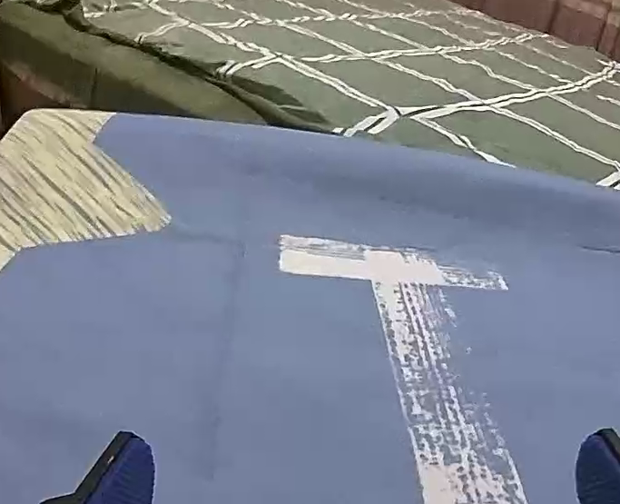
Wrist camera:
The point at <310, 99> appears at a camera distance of 959 millimetres.
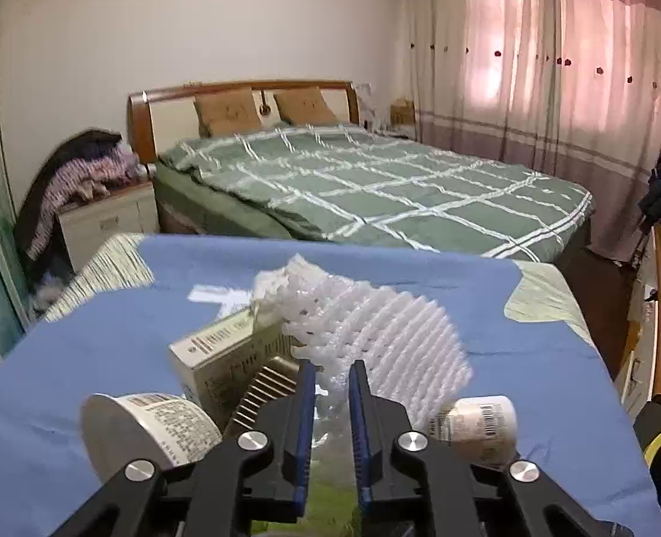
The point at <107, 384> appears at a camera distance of 256 millimetres.
